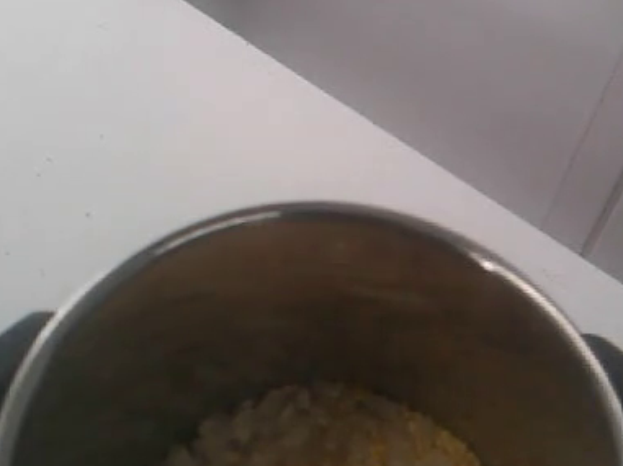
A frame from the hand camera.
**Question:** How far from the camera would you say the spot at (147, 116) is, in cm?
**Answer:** 53.2

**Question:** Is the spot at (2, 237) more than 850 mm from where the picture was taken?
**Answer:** no

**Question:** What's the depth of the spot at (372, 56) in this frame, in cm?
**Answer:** 114.6

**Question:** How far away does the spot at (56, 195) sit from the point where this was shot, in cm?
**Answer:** 46.5

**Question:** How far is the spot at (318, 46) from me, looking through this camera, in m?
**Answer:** 1.215

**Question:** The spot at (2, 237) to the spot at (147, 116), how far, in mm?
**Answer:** 138

